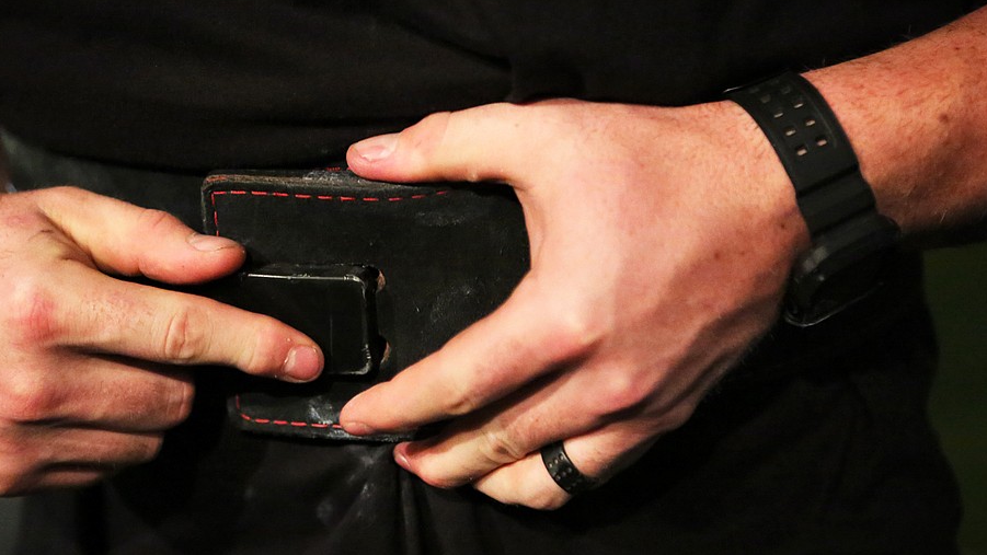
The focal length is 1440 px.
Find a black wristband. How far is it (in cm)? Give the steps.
Position in the image: (821, 197)
Edge pixels: (787, 71), (851, 302)
Size in the image = sqrt((851 - 787)**2 + (302 - 71)**2) = 240 px
True size ~ 7.7 cm
Depth = focal length * true size / size in the image = 1440 * 7.7 / 240 = 46.2 cm
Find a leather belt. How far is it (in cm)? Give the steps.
Position in the image: (388, 275)
Edge pixels: (16, 185), (920, 313)
Size in the image = sqrt((920 - 16)**2 + (313 - 185)**2) = 913 px
True size ~ 31.6 cm
Depth = focal length * true size / size in the image = 1440 * 31.6 / 913 = 49.8 cm
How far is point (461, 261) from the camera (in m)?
0.491
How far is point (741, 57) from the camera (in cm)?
48.6
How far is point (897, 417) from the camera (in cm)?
55.0
